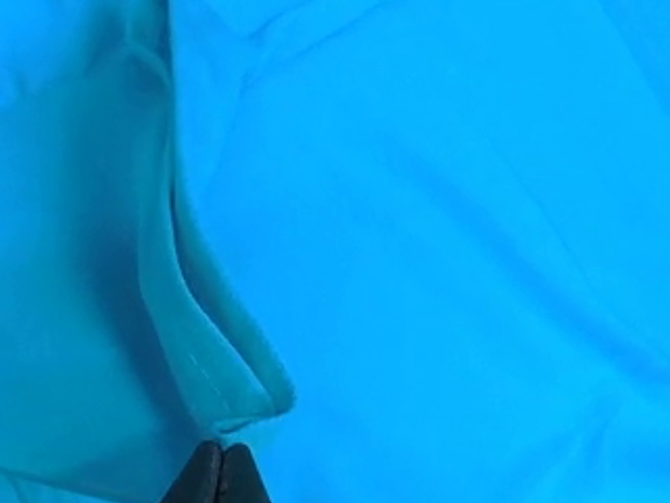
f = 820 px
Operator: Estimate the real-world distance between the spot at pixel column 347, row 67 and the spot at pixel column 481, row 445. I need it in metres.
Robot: ~0.139 metres
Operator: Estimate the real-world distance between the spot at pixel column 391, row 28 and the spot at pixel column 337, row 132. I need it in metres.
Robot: ~0.041 metres
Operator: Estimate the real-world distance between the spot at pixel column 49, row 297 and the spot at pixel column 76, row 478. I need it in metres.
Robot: ~0.052 metres
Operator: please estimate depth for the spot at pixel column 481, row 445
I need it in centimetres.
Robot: ~29.4 centimetres
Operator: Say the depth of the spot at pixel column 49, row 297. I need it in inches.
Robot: ~8.7 inches
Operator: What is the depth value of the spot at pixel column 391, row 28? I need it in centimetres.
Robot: ~28.4 centimetres
